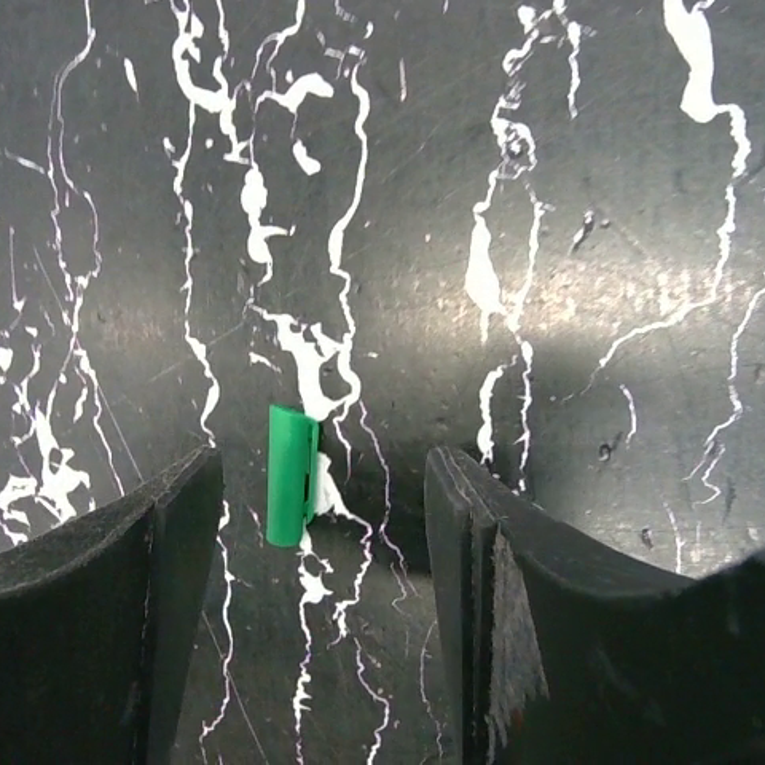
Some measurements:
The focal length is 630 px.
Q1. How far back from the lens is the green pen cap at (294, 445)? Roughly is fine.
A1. Approximately 19 cm.

